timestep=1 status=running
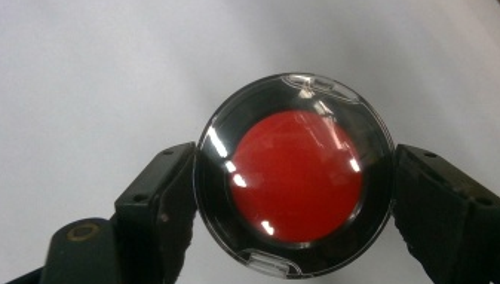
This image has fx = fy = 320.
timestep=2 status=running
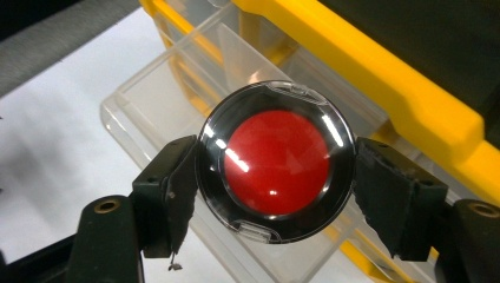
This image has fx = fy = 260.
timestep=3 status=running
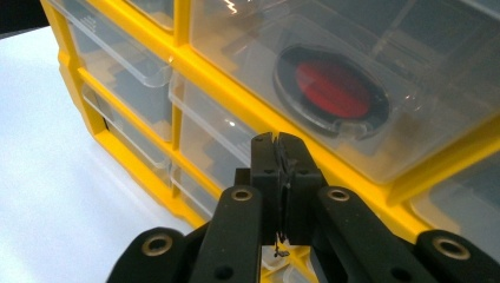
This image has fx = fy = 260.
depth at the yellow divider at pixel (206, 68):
126mm
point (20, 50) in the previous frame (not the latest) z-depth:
1300mm
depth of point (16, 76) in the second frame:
1255mm
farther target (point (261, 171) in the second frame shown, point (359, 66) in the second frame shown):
point (359, 66) in the second frame shown
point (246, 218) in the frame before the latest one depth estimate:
85mm
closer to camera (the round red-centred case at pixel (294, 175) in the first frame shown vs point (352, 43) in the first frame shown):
the round red-centred case at pixel (294, 175) in the first frame shown
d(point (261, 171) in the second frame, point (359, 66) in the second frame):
63mm
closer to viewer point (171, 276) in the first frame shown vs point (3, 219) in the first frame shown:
point (171, 276) in the first frame shown
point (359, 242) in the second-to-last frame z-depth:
279mm
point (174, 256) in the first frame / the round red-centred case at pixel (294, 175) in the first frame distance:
36mm
